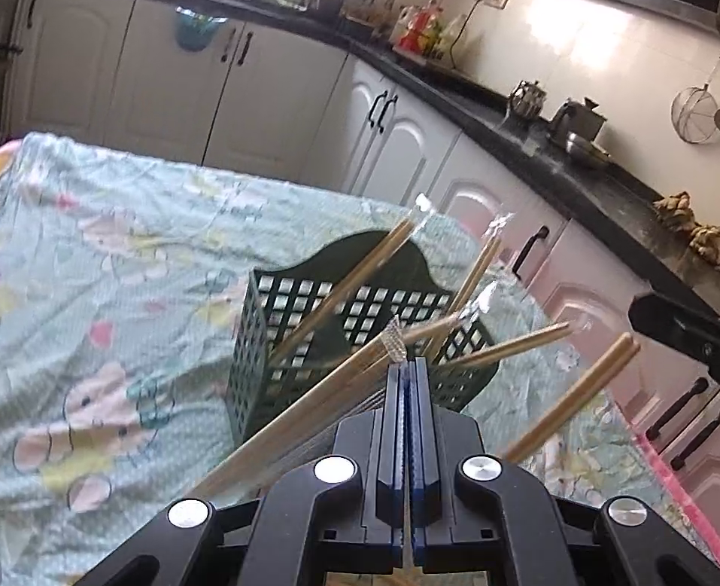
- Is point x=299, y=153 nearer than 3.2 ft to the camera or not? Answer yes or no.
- No
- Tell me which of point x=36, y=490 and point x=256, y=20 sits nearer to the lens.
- Point x=36, y=490
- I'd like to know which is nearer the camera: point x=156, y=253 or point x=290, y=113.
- Point x=156, y=253
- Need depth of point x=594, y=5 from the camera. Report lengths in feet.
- 4.0 ft
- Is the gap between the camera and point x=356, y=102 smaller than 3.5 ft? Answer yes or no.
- No
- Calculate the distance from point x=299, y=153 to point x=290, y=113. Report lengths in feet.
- 0.6 ft
